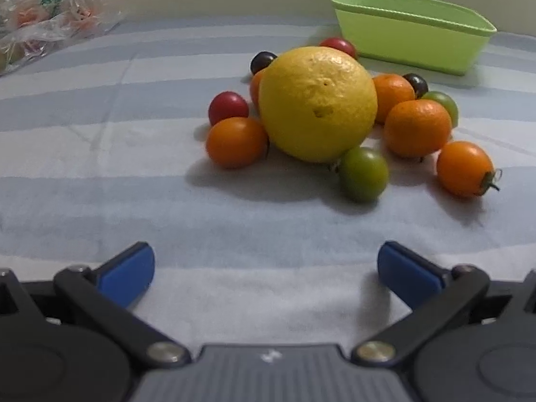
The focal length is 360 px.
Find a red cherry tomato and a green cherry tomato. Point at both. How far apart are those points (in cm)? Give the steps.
Red cherry tomato: pixel (228, 105), depth ≈ 21.7 cm
Green cherry tomato: pixel (363, 174), depth ≈ 17.0 cm
Gap across the image ≈ 8.2 cm
Depth gap = 21.7 − 17.0 = 4.7 cm
Total distance = √(gap across the image² + depth gap²) = √(8.2² + 4.7²) = 9.5 cm
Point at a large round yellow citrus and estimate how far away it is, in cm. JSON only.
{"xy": [318, 104], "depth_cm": 17.1}
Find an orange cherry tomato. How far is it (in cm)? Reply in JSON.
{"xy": [236, 142], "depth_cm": 18.6}
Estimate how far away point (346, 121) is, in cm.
17.3
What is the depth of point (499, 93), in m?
0.290
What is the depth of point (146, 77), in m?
0.297
